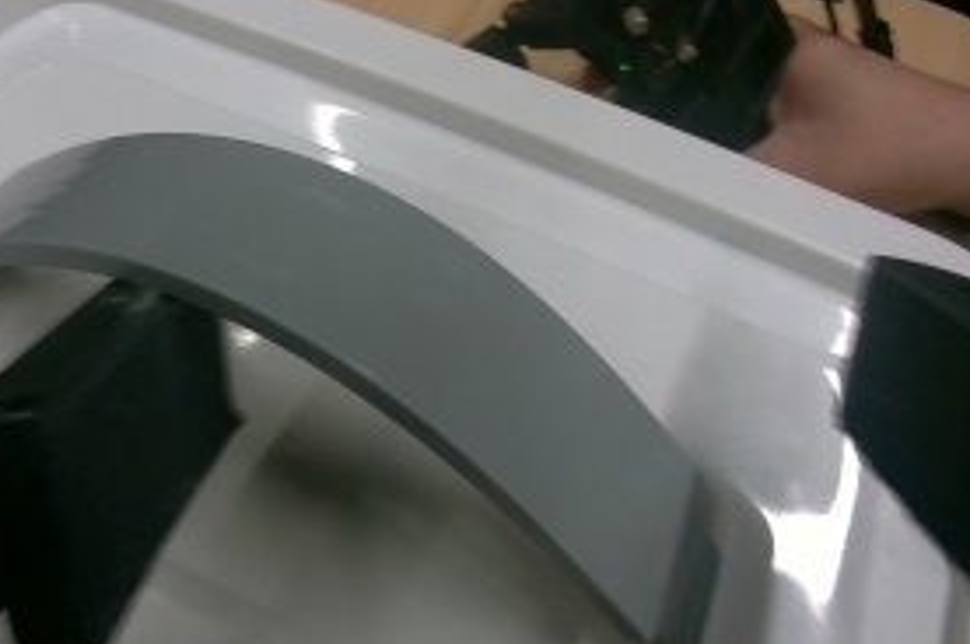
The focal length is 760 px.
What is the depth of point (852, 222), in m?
0.14
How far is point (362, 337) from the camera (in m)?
0.08
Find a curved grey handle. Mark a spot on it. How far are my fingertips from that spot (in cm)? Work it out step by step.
Where the fingertips would meet: at (530, 320), depth ≈ 11.4 cm
Curved grey handle: at (211, 218), depth ≈ 8.3 cm
Ahead = object depth − fingertip depth = 8.3 − 11.4 = -3.1 cm
Right of the fingertips ≈ -3.7 cm
Down from the fingertips ≈ -1.3 cm
Distance = √(ahead² + right² + down²) = √((-3.1)² + (-3.7)² + (-1.3)²) = 5.0 cm
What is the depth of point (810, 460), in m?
0.12
